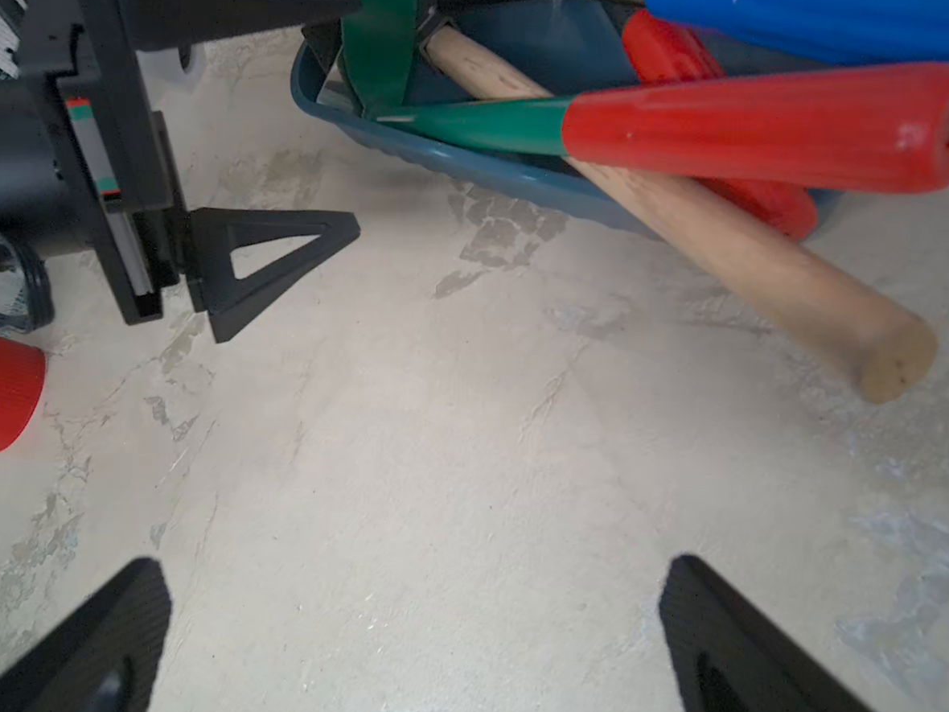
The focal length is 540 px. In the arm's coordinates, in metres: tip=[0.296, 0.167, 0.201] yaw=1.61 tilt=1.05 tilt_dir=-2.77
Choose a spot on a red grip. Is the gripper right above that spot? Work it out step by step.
Red grip: pixel (864, 129)
Spot straight below the gripper: (627, 605)
Offset right in the image ≈ 0.095 m
Offset up in the image ≈ 0.084 m
Image right, in the arm's axes = (cos(yaw), sin(yaw)) = (cos(1.61), sin(1.61)) = (-0.039, 0.999)
Image up, in the arm's axes = (-sin(yaw), cos(yaw)) = (-0.999, -0.039)
Move = offset right × image right + offset up × image up = 0.095 × (-0.039, 0.999) + 0.084 × (-0.999, -0.039) = (-0.088, 0.092) m
New position = tip + move = (0.296, 0.167) + (-0.088, 0.092) = (0.208, 0.259) m
Length of the move = √((-0.088)² + 0.092²) = 0.127 m
Lined up (within 0.02 m)? 0.127 ≥ 0.02, so no
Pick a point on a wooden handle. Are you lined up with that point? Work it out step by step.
Wooden handle: pixel (837, 317)
Spot straight below the gripper: (627, 605)
Offset right in the image ≈ 0.084 m
Offset up in the image ≈ 0.059 m
Image right, in the arm's axes = (cos(yaw), sin(yaw)) = (cos(1.61), sin(1.61)) = (-0.039, 0.999)
Image up, in the arm's axes = (-sin(yaw), cos(yaw)) = (-0.999, -0.039)
Move = offset right × image right + offset up × image up = 0.084 × (-0.039, 0.999) + 0.059 × (-0.999, -0.039) = (-0.062, 0.082) m
New position = tip + move = (0.296, 0.167) + (-0.062, 0.082) = (0.234, 0.249) m
Length of the move = √((-0.062)² + 0.082²) = 0.103 m
Lined up (within 0.02 m)? 0.103 ≥ 0.02, so no
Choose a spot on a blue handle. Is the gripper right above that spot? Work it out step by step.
Blue handle: pixel (837, 5)
Spot straight below the gripper: (627, 605)
Offset right in the image ≈ 0.107 m
Offset up in the image ≈ 0.137 m
Image right, in the arm's axes = (cos(yaw), sin(yaw)) = (cos(1.61), sin(1.61)) = (-0.039, 0.999)
Image up, in the arm's axes = (-sin(yaw), cos(yaw)) = (-0.999, -0.039)
Move = offset right × image right + offset up × image up = 0.107 × (-0.039, 0.999) + 0.137 × (-0.999, -0.039) = (-0.141, 0.102) m
New position = tip + move = (0.296, 0.167) + (-0.141, 0.102) = (0.155, 0.269) m
Length of the move = √((-0.141)² + 0.102²) = 0.174 m
Lined up (within 0.02 m)? 0.174 ≥ 0.02, so no
